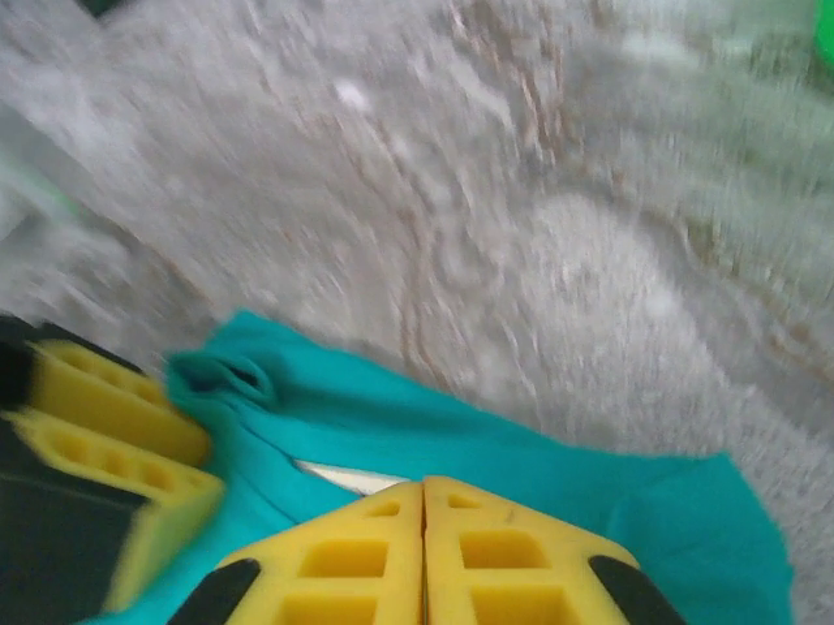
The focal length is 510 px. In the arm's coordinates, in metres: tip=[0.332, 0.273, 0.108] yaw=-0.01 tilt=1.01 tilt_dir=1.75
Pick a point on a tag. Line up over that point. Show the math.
Tag: at (342, 477)
Going straight down, the gripper lands at: (497, 551)
Offset right in the image ≈ -0.044 m
Offset up in the image ≈ 0.022 m
Image right, in the arm's axes = (cos(yaw), sin(yaw)) = (cos(-0.01), sin(-0.01)) = (1.000, -0.010)
Image up, in the arm's axes = (-sin(yaw), cos(yaw)) = (0.010, 1.000)
Move = offset right · image right + offset up · image up = -0.044 · (1.000, -0.010) + 0.022 · (0.010, 1.000) = (-0.044, 0.022) m
New position = tip + move = (0.332, 0.273) + (-0.044, 0.022) = (0.288, 0.295) m
Distance to move = √((-0.044)² + 0.022²) = 0.049 m
Lined up to begin with (within 0.02 m)? 0.049 ≥ 0.02, so no
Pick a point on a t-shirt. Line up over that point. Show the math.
T-shirt: at (547, 442)
Going straight down, the gripper lands at: (497, 551)
Offset right in the image ≈ 0.021 m
Offset up in the image ≈ 0.031 m
Image right, in the arm's axes = (cos(yaw), sin(yaw)) = (cos(-0.01), sin(-0.01)) = (1.000, -0.010)
Image up, in the arm's axes = (-sin(yaw), cos(yaw)) = (0.010, 1.000)
Move = offset right · image right + offset up · image up = 0.021 · (1.000, -0.010) + 0.031 · (0.010, 1.000) = (0.021, 0.031) m
New position = tip + move = (0.332, 0.273) + (0.021, 0.031) = (0.353, 0.304) m
Distance to move = √(0.021² + 0.031²) = 0.037 m
Lined up to begin with (within 0.02 m)? 0.037 ≥ 0.02, so no
